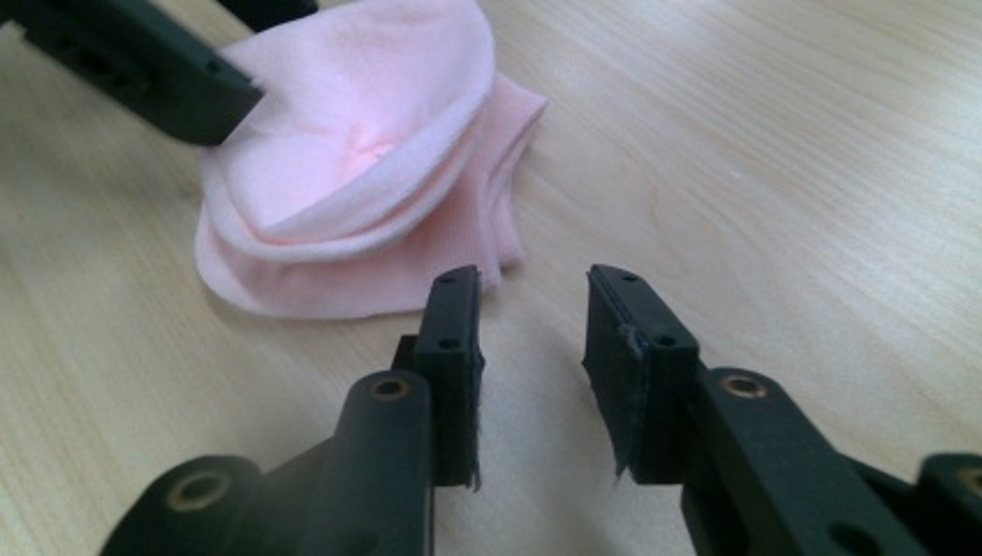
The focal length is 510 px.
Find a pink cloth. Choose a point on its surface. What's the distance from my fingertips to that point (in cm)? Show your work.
Where the fingertips would meet: pixel (530, 307), depth ≈ 11.2 cm
Pink cloth: pixel (406, 86), depth ≈ 12.7 cm
Forward = object depth - fingertip depth = 12.7 - 11.2 = 1.5 cm
Right of the fingertips ≈ -3.0 cm
Down from the fingertips ≈ -5.5 cm
Distance = √(forward² + right² + down²) = √(1.5² + (-3.0)² + (-5.5)²) = 6.4 cm
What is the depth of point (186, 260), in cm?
12.7
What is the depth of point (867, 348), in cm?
12.7
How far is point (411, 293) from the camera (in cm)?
10.7
